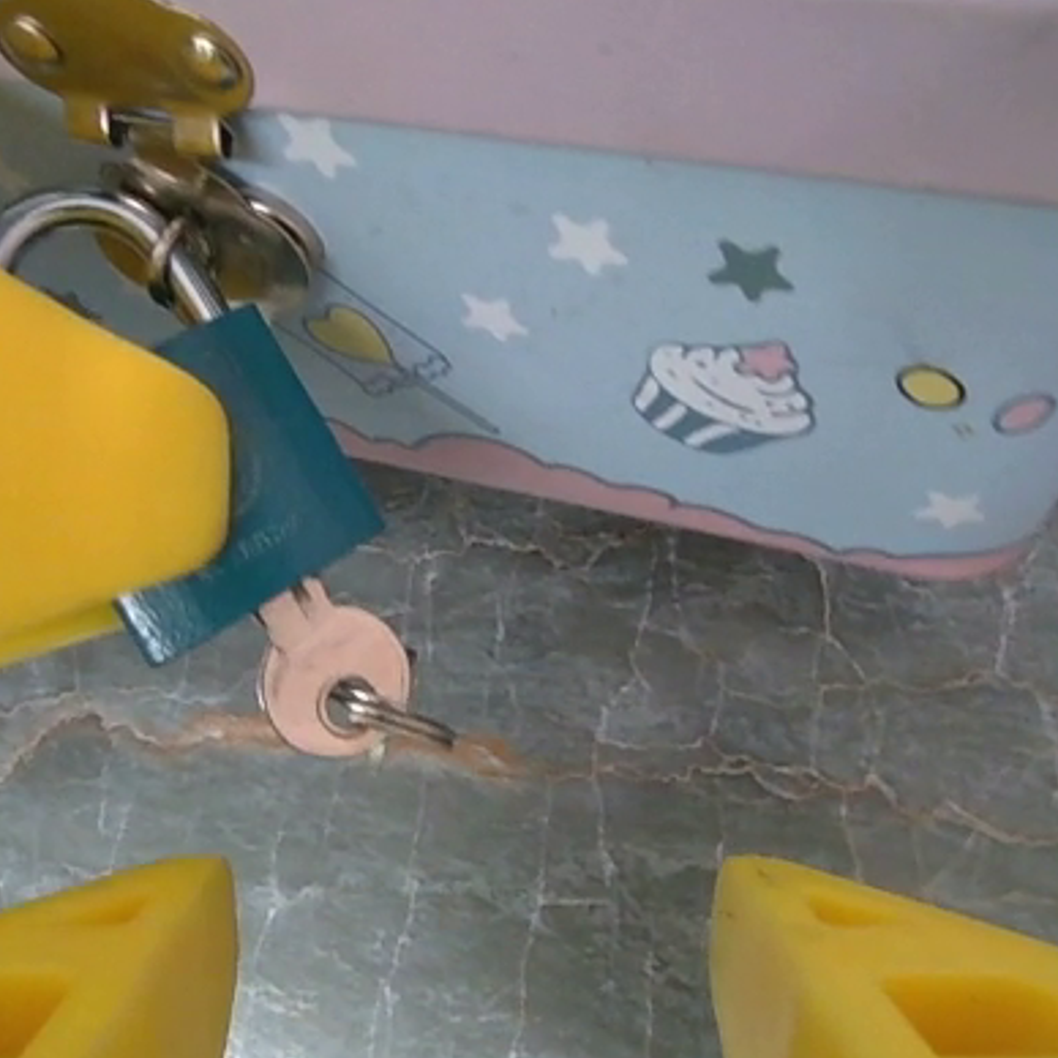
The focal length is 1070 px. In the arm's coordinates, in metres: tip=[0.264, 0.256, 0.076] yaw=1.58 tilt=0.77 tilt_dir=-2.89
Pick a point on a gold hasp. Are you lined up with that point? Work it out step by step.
Gold hasp: at (121, 53)
Where the gripper would land, going straight down: (575, 873)
Error right in the picture ≈ -0.018 m
Error up in the picture ≈ 0.064 m
Picture right, in the arm's axes = (cos(yaw), sin(yaw)) = (cos(1.58), sin(1.58)) = (-0.009, 1.000)
Picture up, in the arm's axes = (-sin(yaw), cos(yaw)) = (-1.000, -0.009)
Move = error right × picture right + error up × picture up = -0.018 × (-0.009, 1.000) + 0.064 × (-1.000, -0.009) = (-0.064, -0.019) m
New position = tip + move = (0.264, 0.256) + (-0.064, -0.019) = (0.200, 0.237) m
Length of the move = √((-0.064)² + (-0.019)²) = 0.067 m
Lined up (within 0.02 m)? 0.067 ≥ 0.02, so no
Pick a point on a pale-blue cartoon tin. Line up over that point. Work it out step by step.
Pale-blue cartoon tin: at (734, 271)
Where the gripper would land, going straight down: (575, 873)
Error right in the picture ≈ 0.026 m
Error up in the picture ≈ 0.050 m
Picture right, in the arm's axes = (cos(yaw), sin(yaw)) = (cos(1.58), sin(1.58)) = (-0.009, 1.000)
Picture up, in the arm's axes = (-sin(yaw), cos(yaw)) = (-1.000, -0.009)
Move = error right × picture right + error up × picture up = 0.026 × (-0.009, 1.000) + 0.050 × (-1.000, -0.009) = (-0.050, 0.026) m
New position = tip + move = (0.264, 0.256) + (-0.050, 0.026) = (0.214, 0.282) m
Length of the move = √((-0.050)² + 0.026²) = 0.056 m
Already lined up (within 0.02 m)? 0.056 ≥ 0.02, so no
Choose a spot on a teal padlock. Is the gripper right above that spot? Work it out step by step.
Teal padlock: at (276, 484)
Where the gripper would land, going straight down: (575, 873)
Error right in the picture ≈ -0.015 m
Error up in the picture ≈ 0.036 m
Picture right, in the arm's axes = (cos(yaw), sin(yaw)) = (cos(1.58), sin(1.58)) = (-0.009, 1.000)
Picture up, in the arm's axes = (-sin(yaw), cos(yaw)) = (-1.000, -0.009)
Move = error right × picture right + error up × picture up = -0.015 × (-0.009, 1.000) + 0.036 × (-1.000, -0.009) = (-0.036, -0.015) m
New position = tip + move = (0.264, 0.256) + (-0.036, -0.015) = (0.228, 0.241) m
Length of the move = √((-0.036)² + (-0.015)²) = 0.039 m
Lined up (within 0.02 m)? 0.039 ≥ 0.02, so no
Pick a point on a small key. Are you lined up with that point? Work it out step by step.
Small key: at (325, 672)
Where the gripper would land, going straight down: (575, 873)
Error right in the picture ≈ -0.014 m
Error up in the picture ≈ 0.021 m
Picture right, in the arm's axes = (cos(yaw), sin(yaw)) = (cos(1.58), sin(1.58)) = (-0.009, 1.000)
Picture up, in the arm's axes = (-sin(yaw), cos(yaw)) = (-1.000, -0.009)
Move = error right × picture right + error up × picture up = -0.014 × (-0.009, 1.000) + 0.021 × (-1.000, -0.009) = (-0.021, -0.014) m
New position = tip + move = (0.264, 0.256) + (-0.021, -0.014) = (0.243, 0.242) m
Length of the move = √((-0.021)² + (-0.014)²) = 0.025 m
Lined up (within 0.02 m)? 0.025 ≥ 0.02, so no
